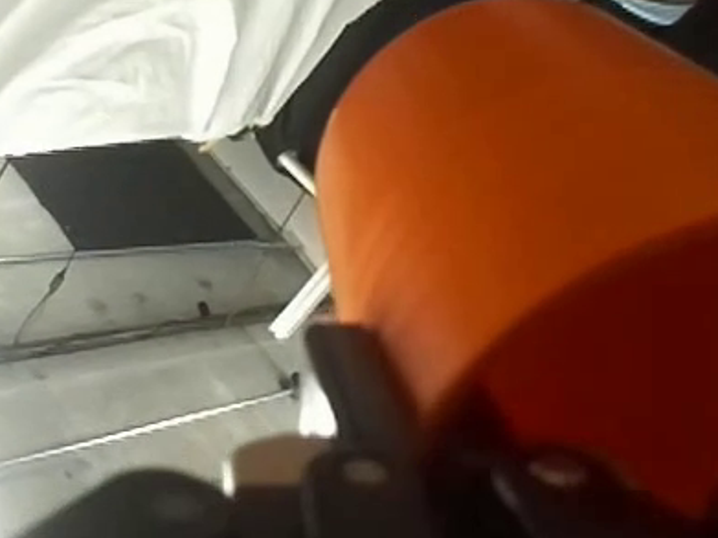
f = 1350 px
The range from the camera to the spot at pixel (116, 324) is 4.6 m.
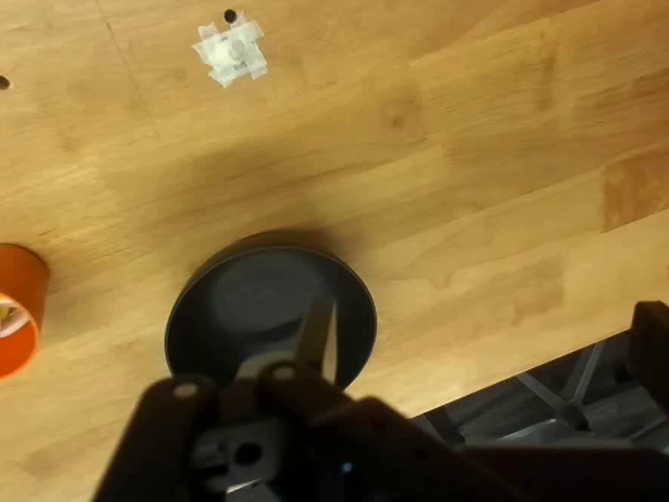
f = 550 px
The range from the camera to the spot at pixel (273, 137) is 0.4 m.
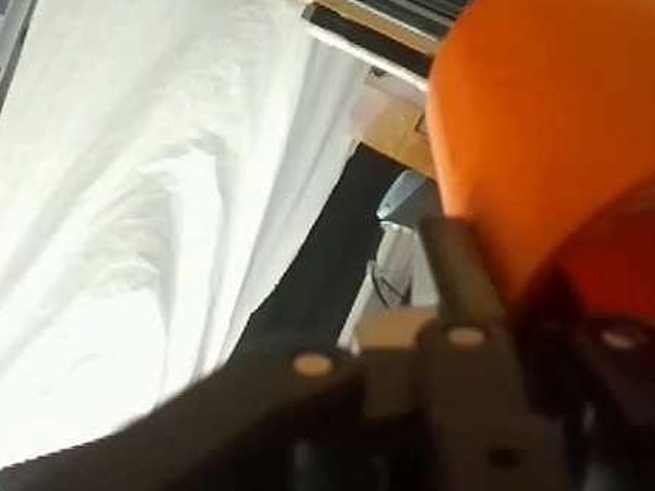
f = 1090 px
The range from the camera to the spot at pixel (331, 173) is 2.6 m.
